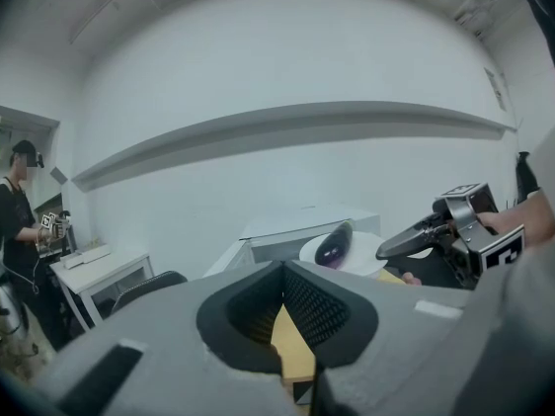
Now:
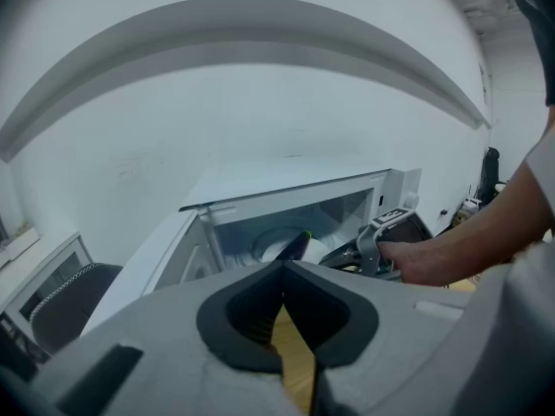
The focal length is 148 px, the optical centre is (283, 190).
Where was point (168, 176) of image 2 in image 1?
[224, 222]
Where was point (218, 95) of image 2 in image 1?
[255, 172]
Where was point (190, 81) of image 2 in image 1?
[236, 163]
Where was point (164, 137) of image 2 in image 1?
[222, 198]
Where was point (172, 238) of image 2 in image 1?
[238, 247]
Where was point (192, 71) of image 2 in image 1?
[237, 156]
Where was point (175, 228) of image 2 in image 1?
[238, 245]
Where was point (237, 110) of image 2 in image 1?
[267, 180]
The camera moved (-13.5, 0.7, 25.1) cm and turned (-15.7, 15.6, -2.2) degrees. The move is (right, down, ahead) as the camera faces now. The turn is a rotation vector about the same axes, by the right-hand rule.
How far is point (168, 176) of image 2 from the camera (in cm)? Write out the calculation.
In image 1: (224, 222)
Lens distortion: too large to triangulate
Depth ≈ 46.3 cm
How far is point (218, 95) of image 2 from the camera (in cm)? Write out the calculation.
In image 1: (255, 172)
Lens distortion: too large to triangulate
Depth ≈ 44.1 cm
